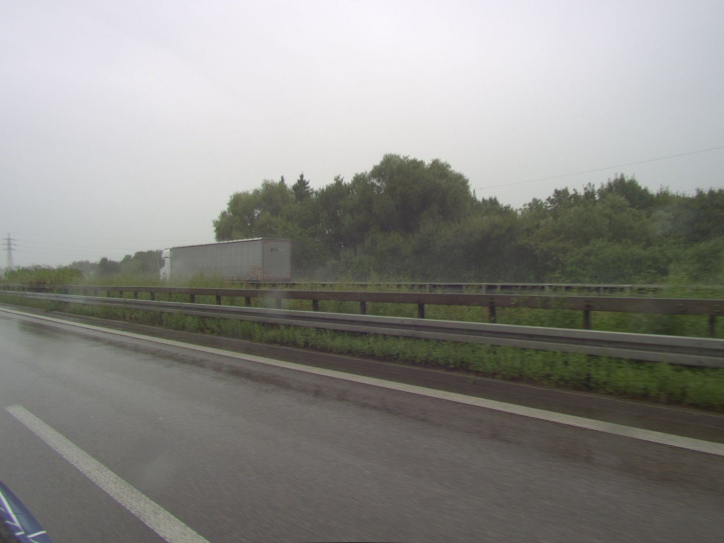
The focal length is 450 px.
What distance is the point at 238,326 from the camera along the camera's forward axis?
10.7 meters

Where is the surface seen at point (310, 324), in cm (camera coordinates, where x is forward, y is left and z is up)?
(906, 104, -103)

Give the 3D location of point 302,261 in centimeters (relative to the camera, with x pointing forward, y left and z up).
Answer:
(3159, 414, 65)

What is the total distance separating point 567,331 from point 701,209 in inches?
1925

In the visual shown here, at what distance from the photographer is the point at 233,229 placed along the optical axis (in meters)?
60.9

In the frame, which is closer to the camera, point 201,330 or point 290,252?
point 201,330

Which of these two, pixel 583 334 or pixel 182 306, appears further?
pixel 182 306

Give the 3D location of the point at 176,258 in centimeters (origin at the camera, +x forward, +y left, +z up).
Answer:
(4002, 1655, 112)

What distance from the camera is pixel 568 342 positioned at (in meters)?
5.91

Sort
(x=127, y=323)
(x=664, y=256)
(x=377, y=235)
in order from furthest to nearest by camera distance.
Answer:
(x=377, y=235)
(x=664, y=256)
(x=127, y=323)

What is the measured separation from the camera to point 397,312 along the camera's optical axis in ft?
27.2

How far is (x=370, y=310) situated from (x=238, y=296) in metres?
3.71

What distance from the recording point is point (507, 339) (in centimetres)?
631

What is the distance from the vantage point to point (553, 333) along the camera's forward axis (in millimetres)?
5987

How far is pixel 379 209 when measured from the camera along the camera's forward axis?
152 feet

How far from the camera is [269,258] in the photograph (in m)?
30.9

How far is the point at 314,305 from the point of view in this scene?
34.6ft

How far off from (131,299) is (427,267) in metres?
23.0

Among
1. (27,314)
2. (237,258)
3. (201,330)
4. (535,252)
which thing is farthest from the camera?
(237,258)

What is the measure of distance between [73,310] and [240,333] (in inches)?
459

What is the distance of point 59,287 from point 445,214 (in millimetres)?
36189

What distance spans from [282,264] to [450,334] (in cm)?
2406

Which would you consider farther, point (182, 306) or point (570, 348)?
point (182, 306)
